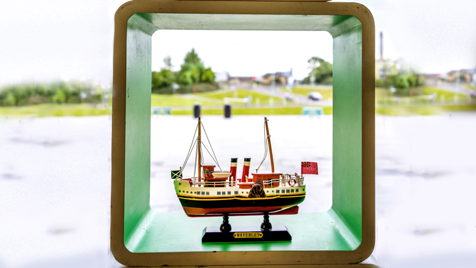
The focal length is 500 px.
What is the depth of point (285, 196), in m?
0.574
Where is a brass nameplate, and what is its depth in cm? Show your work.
Location: (248, 235)
Opposite edges: (233, 235), (262, 234)
Apparent size = √((262 − 233)² + (235 − 234)²) = 29 px
Physical size ≈ 3.3 cm
Distance from the camera = focal length × physical size ÷ apparent size = 500 × 3.3 ÷ 29 = 56.9 cm
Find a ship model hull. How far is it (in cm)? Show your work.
Location: (237, 189)
Opposite edges: (174, 181), (304, 192)
Apparent size = √((304 − 174)² + (192 − 181)²) = 130 px
Physical size ≈ 15.1 cm
Distance from the camera = focal length × physical size ÷ apparent size = 500 × 15.1 ÷ 130 = 58.1 cm
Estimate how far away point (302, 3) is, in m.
0.537
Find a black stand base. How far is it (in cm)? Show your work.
Location: (246, 234)
Opposite edges: (202, 234), (290, 234)
Apparent size = 290 − 202 = 88 px
Physical size ≈ 10.1 cm
Distance from the camera = focal length × physical size ÷ apparent size = 500 × 10.1 ÷ 88 = 57.4 cm
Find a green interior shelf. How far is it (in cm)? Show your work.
Location: (343, 136)
Opposite edges: (125, 152), (361, 127)
Apparent size = √((361 − 125)² + (152 − 127)²) = 237 px
Physical size ≈ 28.5 cm
Distance from the camera = focal length × physical size ÷ apparent size = 500 × 28.5 ÷ 237 = 60.1 cm
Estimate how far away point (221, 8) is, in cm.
53.3
